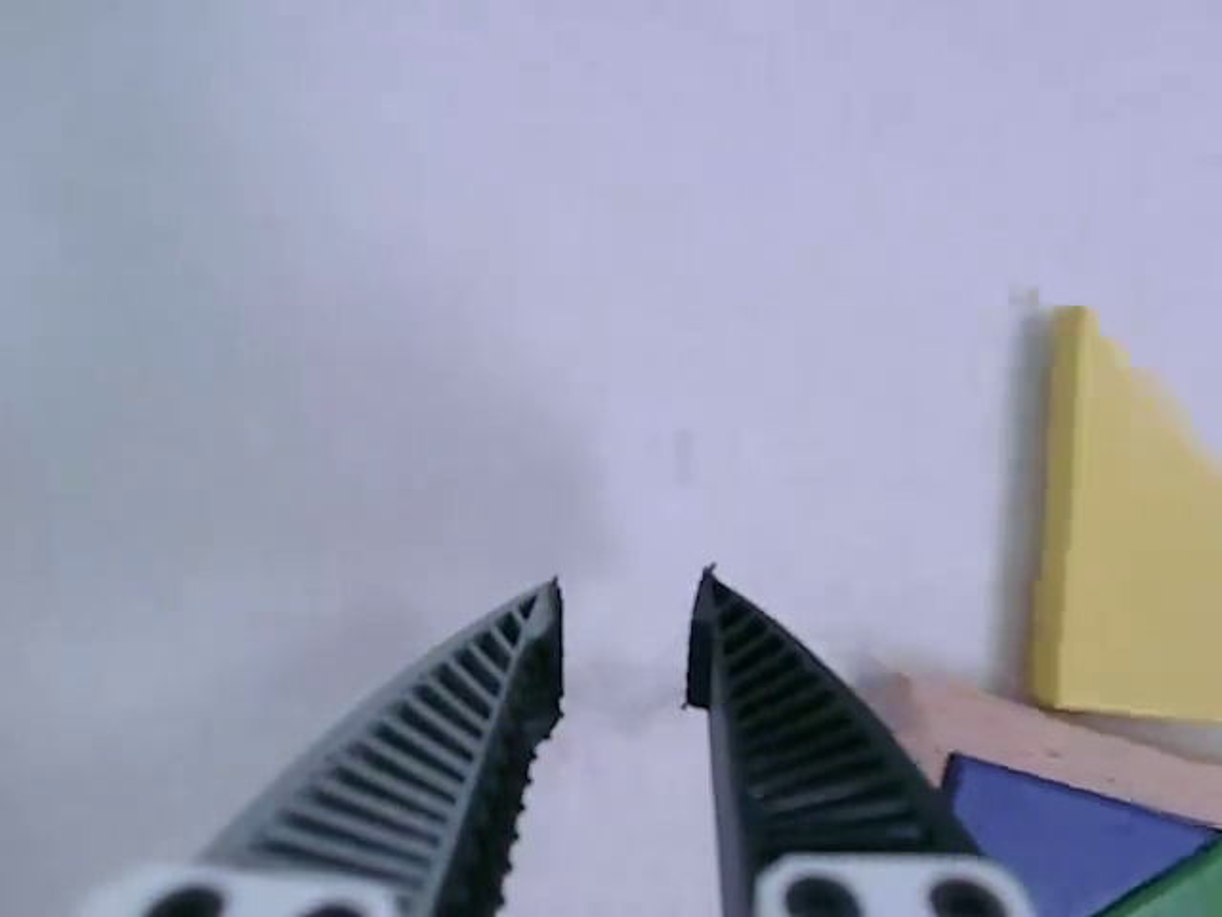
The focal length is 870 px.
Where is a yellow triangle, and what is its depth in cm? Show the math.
Location: (1117, 554)
Opposite edges: (1120, 715), (1146, 374)
Apparent size = sqrt((1146 - 1120)^2 + (715 - 374)^2) = 342 px
Actual size: about 5.8 cm
Distance from the camera = focal length * actual size / apparent size = 870 * 5.8 / 342 = 14.8 cm
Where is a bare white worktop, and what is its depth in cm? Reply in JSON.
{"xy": [346, 268], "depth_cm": 14.9}
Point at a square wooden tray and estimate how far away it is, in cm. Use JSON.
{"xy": [965, 723], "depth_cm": 14.0}
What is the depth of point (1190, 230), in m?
0.149
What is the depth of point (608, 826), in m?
0.148
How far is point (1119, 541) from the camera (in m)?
0.147
